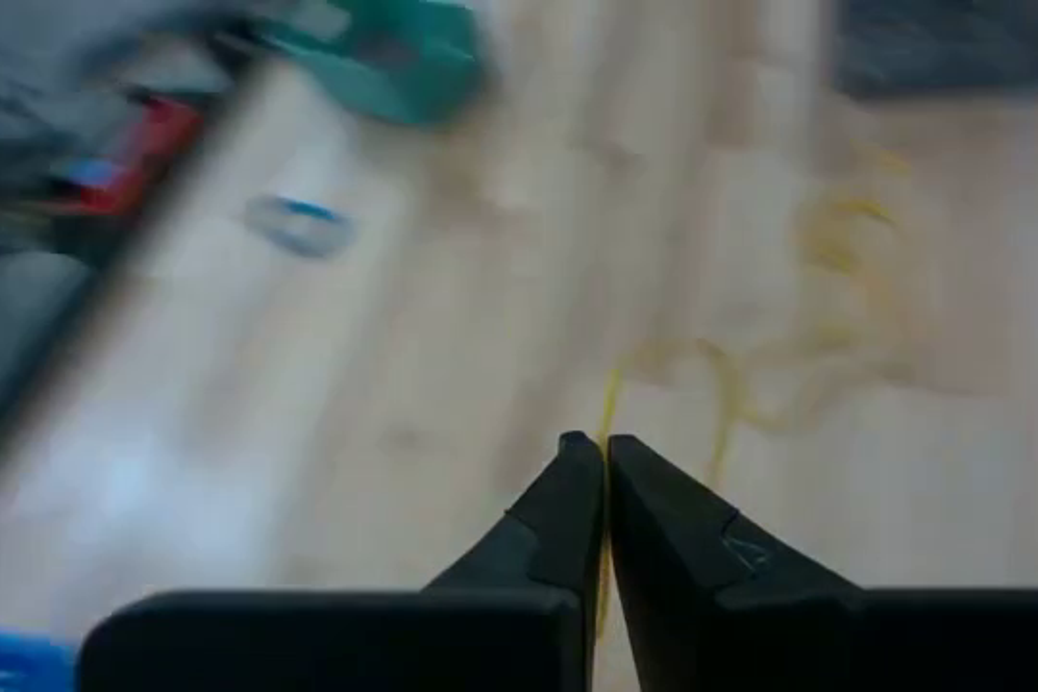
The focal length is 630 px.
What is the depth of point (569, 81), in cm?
42.5
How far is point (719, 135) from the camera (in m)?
0.36
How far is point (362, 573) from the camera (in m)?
0.28
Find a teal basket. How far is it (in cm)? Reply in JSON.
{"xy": [391, 75], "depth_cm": 39.3}
